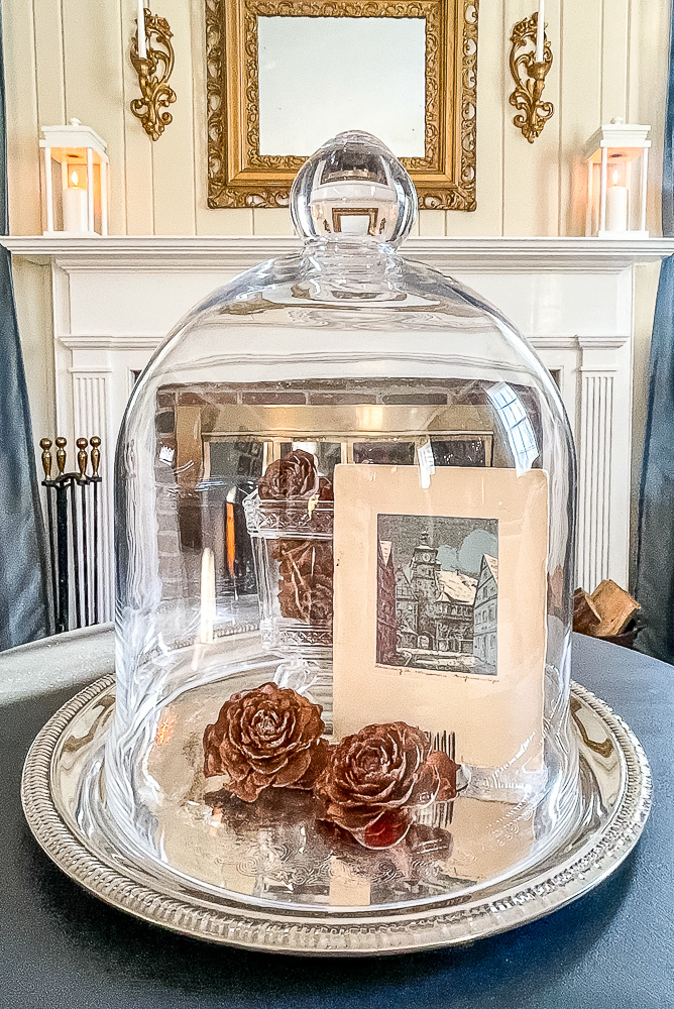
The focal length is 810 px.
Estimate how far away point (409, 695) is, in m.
0.450
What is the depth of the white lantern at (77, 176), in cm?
202.3
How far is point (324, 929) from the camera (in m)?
0.329
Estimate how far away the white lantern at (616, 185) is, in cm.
205.3
